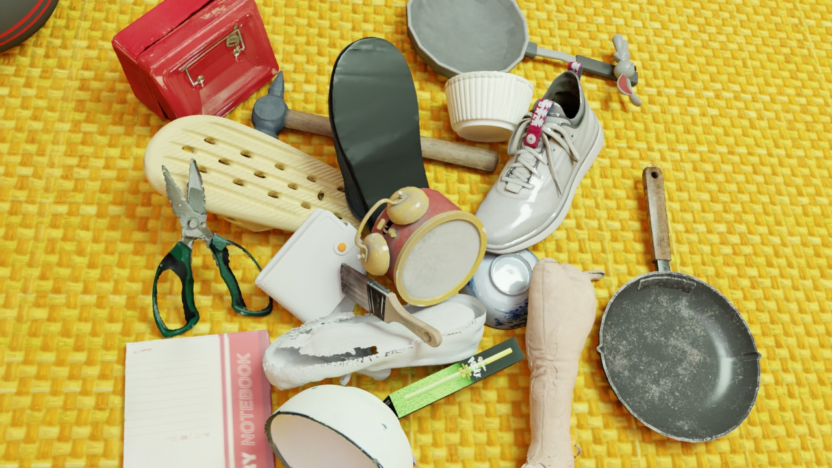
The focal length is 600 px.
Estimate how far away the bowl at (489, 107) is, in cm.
77.2
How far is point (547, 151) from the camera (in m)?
0.679
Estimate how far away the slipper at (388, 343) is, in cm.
64.6
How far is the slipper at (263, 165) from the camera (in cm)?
70.4
